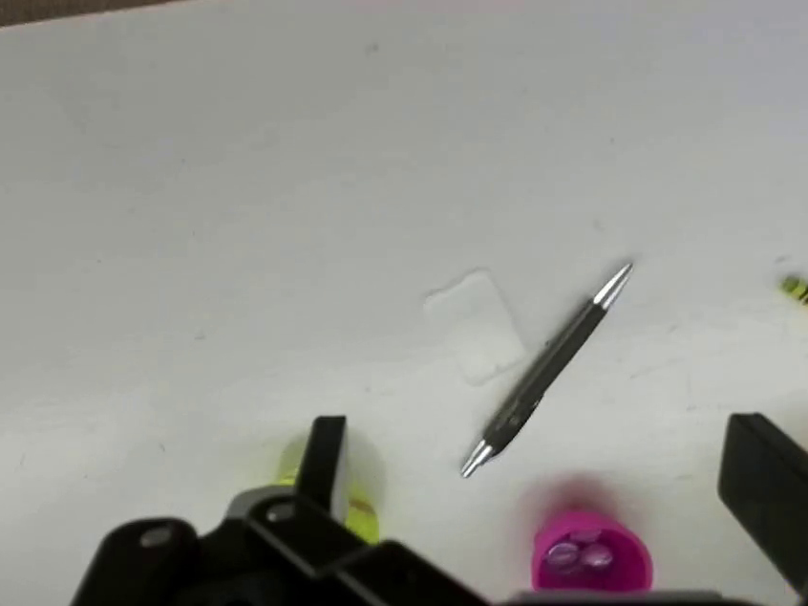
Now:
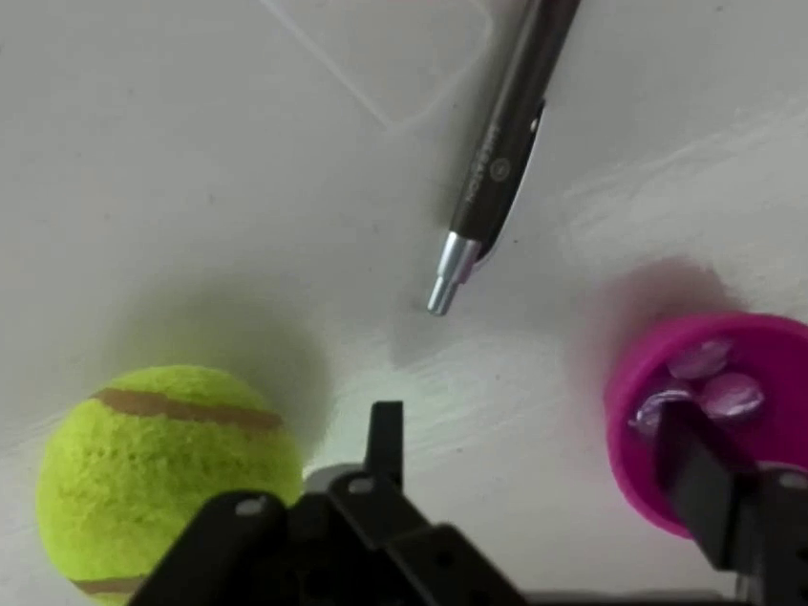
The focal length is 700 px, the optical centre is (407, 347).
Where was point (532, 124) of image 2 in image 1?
[534, 404]
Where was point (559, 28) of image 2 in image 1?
[558, 369]
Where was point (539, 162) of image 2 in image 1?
[533, 420]
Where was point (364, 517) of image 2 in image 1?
on the gripper
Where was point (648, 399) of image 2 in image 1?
[556, 545]
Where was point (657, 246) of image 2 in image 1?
[578, 473]
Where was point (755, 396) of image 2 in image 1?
[608, 557]
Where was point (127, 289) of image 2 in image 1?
[309, 421]
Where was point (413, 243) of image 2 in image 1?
[462, 439]
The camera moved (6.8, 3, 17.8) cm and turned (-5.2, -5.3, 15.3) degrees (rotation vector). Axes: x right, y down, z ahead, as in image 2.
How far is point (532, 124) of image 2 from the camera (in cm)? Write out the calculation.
Match in image 1: (534, 404)
Lens distortion: small
Corrected for the turn = (534, 404) rotated by (5.2, 5.3, -15.3) degrees = (604, 297)
Shift in y = 297 - 124 = 173 px
Pixels from centre = 297 - 347 = -50 px
Depth = (focal length · move down - pixels from centre · move ahead) / shift = (700 · 3 - (-50) · 17.8) / 173 = (2100 - (-890)) / 173 = 2990 / 173 = 17.3 cm
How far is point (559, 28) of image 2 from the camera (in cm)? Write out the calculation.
Match in image 1: (558, 369)
Lens distortion: small
Corrected for the turn = (558, 369) rotated by (5.2, 5.3, -15.3) degrees = (619, 255)
Shift in y = 255 - 28 = 227 px
Pixels from centre = 255 - 347 = -92 px
Depth = (focal length · move down - pixels from centre · move ahead) / shift = (700 · 3 - (-92) · 17.8) / 227 = (2100 - (-1637.6)) / 227 = 3737.6 / 227 = 16.5 cm
